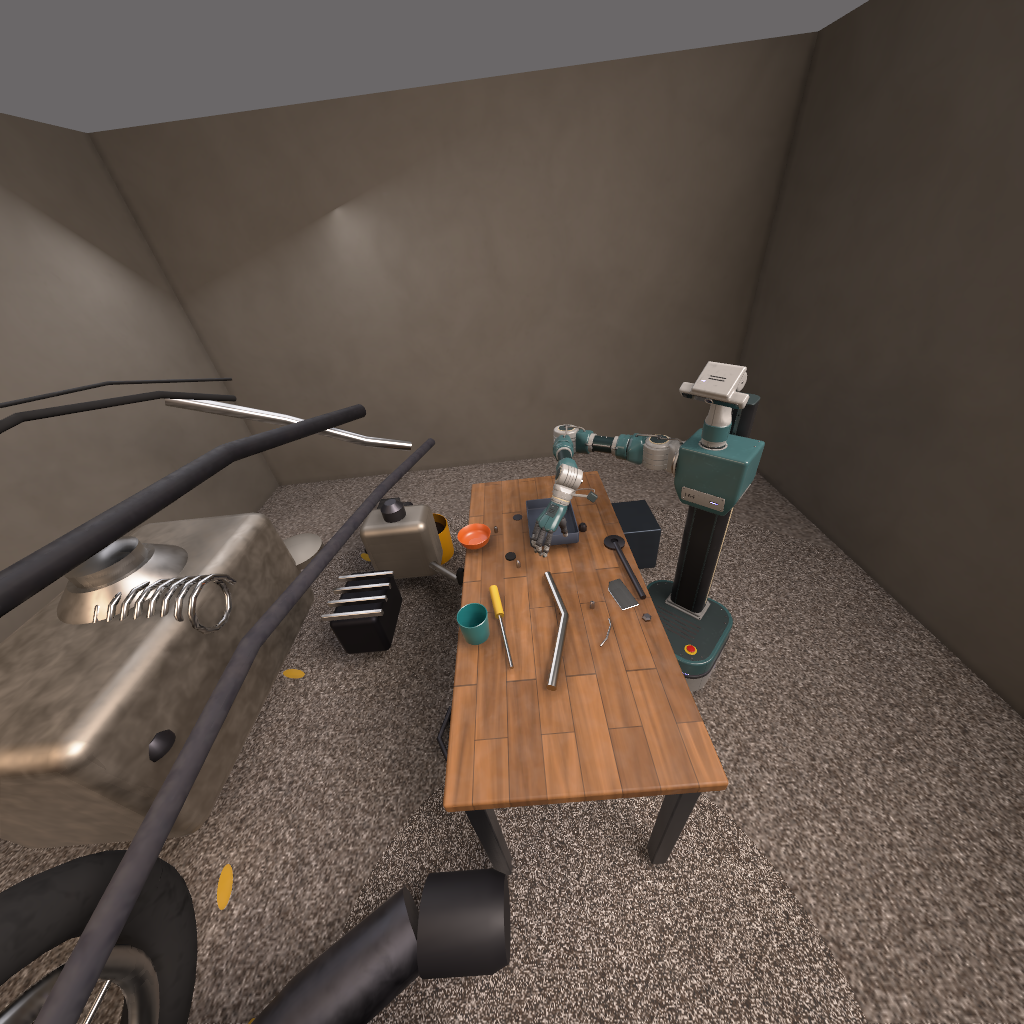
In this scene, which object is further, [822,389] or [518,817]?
[822,389]

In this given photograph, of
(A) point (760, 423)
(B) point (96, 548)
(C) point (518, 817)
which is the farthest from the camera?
(A) point (760, 423)

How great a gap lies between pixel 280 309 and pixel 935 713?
4218 mm

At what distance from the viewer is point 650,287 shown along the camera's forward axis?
2771mm

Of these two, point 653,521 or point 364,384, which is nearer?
point 653,521

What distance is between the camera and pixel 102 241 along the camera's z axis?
7.323ft

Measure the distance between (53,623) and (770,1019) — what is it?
234.6 centimetres

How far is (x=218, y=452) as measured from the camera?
5.588 feet

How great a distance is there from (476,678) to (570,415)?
2.672 metres

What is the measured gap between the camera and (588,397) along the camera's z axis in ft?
10.605

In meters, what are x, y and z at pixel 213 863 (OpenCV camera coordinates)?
(-1.075, 1.266, 1.393)

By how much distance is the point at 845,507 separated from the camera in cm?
222.4

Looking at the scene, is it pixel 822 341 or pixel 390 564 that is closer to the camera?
pixel 390 564

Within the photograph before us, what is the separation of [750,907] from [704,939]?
0.173m

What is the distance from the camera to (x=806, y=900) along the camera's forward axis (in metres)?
1.173

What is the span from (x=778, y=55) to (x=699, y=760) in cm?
347.9

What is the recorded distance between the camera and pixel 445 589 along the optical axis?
2.353 m

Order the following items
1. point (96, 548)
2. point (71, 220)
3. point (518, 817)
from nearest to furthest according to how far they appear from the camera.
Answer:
point (96, 548)
point (518, 817)
point (71, 220)

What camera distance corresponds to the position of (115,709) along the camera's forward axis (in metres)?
0.994

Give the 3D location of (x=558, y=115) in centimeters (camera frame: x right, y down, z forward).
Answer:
(26.9, -229.3, 223.7)

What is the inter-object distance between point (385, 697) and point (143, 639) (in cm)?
98.9

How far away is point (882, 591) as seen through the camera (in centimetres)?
202.5

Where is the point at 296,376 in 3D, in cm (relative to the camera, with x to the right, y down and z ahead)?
(-169.9, -106.8, 304.8)
